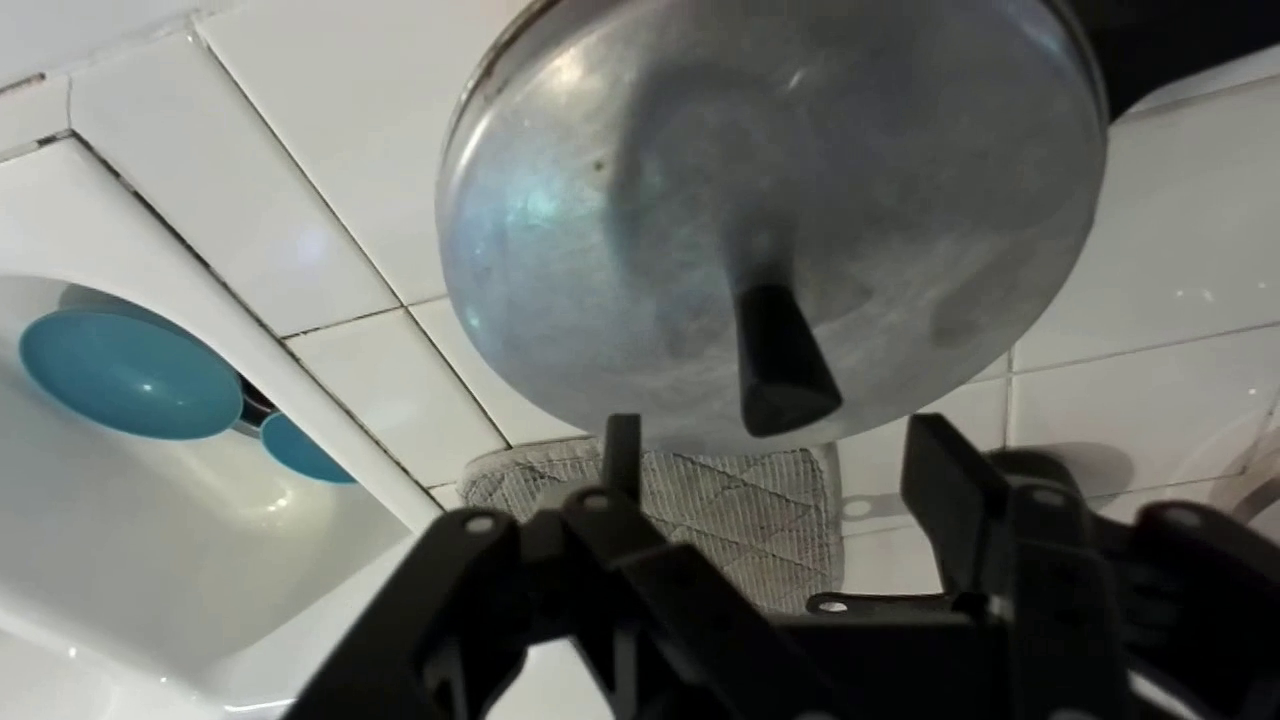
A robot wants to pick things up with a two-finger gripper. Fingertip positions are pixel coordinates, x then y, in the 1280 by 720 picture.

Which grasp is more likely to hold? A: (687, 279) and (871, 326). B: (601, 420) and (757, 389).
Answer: A

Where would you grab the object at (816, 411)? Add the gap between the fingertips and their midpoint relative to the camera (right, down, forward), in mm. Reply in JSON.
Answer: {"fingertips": [[689, 345], [866, 301]], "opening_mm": 42, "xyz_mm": [31, -10, 173]}

